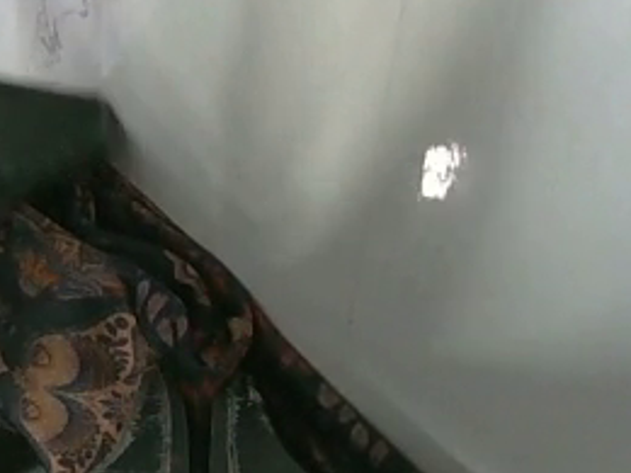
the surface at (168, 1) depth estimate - 13.1cm
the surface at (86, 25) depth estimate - 15.6cm
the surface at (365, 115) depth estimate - 10.8cm
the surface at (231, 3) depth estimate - 12.0cm
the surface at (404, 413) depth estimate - 12.7cm
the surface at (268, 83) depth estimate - 12.1cm
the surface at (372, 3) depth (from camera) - 10.0cm
